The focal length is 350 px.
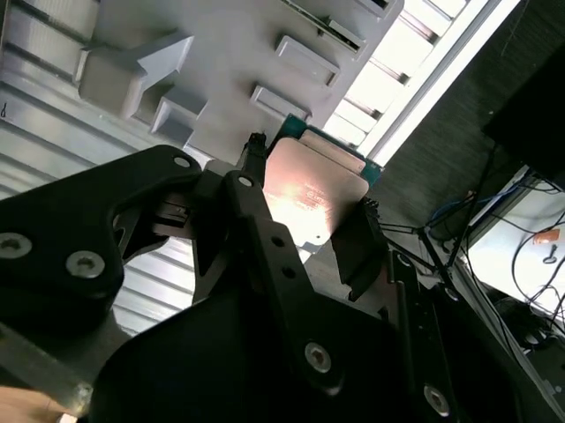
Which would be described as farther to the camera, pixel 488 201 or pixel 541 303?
pixel 541 303

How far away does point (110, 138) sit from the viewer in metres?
0.357

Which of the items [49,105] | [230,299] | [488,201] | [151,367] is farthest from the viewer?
[488,201]

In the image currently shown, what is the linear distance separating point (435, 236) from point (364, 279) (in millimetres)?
1414

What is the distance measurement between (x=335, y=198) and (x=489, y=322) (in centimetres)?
115.0

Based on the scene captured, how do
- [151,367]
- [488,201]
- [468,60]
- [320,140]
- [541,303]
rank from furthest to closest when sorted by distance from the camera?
[541,303] → [488,201] → [468,60] → [320,140] → [151,367]

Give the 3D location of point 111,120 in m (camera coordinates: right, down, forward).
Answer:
(-0.168, -0.089, 0.346)

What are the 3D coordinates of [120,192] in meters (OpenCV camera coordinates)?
(-0.038, -0.004, 0.083)

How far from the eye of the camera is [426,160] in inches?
50.11

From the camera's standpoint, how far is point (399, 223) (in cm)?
142.4

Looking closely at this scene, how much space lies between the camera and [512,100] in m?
1.128

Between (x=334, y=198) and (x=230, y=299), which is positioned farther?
(x=334, y=198)

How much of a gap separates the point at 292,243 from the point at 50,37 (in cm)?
34.1

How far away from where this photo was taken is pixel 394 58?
1.022ft

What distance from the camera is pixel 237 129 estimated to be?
34.2cm

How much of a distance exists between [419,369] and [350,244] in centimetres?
7.3

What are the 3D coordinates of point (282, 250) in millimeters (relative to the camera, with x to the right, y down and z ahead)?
(0, 10, 83)

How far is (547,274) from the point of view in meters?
1.393

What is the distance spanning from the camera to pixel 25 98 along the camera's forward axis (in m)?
0.335

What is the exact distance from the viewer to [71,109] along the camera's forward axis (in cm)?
34.1

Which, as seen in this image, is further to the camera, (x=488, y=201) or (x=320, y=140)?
(x=488, y=201)

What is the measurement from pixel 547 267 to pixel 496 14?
1.445 metres

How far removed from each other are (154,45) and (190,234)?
0.600 ft
